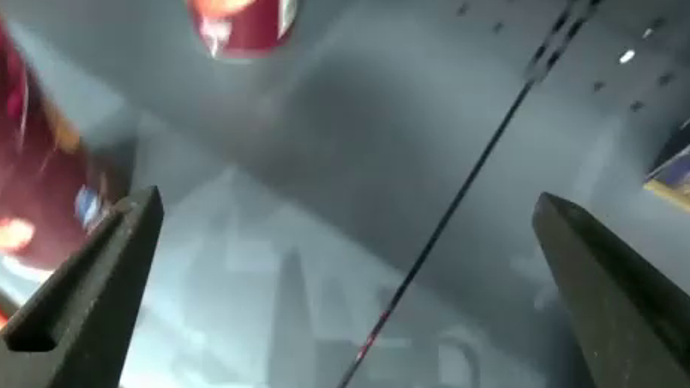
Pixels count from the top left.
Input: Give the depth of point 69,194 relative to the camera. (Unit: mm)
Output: 198 millimeters.
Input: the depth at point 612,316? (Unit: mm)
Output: 92 millimeters.
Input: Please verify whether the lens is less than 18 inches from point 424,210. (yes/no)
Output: Yes.
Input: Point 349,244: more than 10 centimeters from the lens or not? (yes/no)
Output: Yes.
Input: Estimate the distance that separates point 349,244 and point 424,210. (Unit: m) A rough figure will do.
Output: 0.05 meters.
